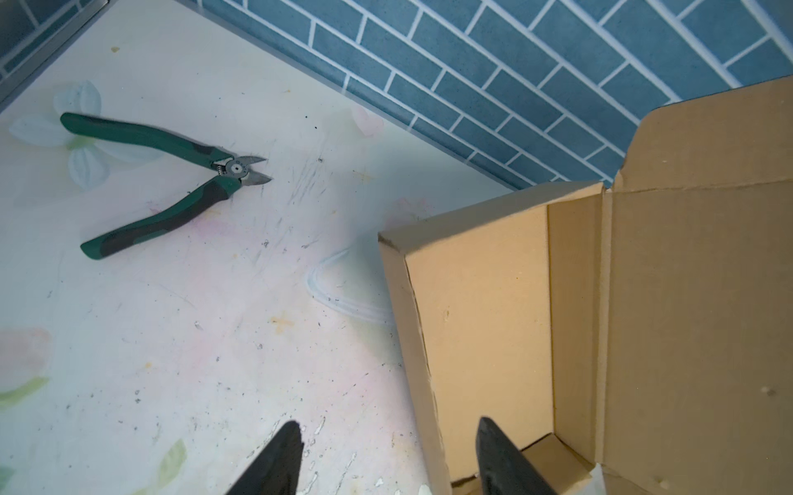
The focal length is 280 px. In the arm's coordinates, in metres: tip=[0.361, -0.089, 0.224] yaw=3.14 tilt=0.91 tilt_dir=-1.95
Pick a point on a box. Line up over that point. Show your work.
Box: at (593, 313)
Going straight down, the gripper lands at: (290, 400)
Error right in the image ≈ 0.196 m
Error up in the image ≈ 0.060 m
Image right, in the arm's axes = (cos(yaw), sin(yaw)) = (cos(3.14), sin(3.14)) = (-1.000, 0.002)
Image up, in the arm's axes = (-sin(yaw), cos(yaw)) = (-0.002, -1.000)
Move = error right · image right + error up · image up = 0.196 · (-1.000, 0.002) + 0.060 · (-0.002, -1.000) = (-0.196, -0.060) m
Target = tip + move = (0.361, -0.089) + (-0.196, -0.060) = (0.165, -0.149) m
Distance to move = √((-0.196)² + (-0.060)²) = 0.205 m
Lined up before moving (within 0.02 m)? 0.205 ≥ 0.02, so no
